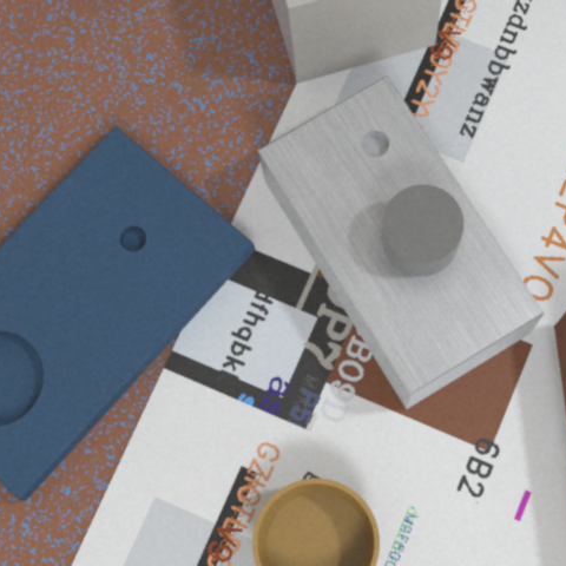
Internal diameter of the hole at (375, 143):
8 mm
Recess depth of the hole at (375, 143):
5 mm
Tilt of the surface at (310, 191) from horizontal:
0 deg
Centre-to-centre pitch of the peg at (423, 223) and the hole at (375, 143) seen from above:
31 mm
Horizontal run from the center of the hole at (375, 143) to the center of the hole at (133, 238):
76 mm
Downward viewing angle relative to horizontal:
77 deg
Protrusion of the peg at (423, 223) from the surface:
16 mm
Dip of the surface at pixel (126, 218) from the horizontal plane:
0 deg
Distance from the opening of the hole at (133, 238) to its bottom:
5 mm
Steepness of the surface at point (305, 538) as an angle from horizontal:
0 deg
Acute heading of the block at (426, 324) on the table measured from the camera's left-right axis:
59 deg
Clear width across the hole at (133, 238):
8 mm
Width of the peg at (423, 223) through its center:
22 mm
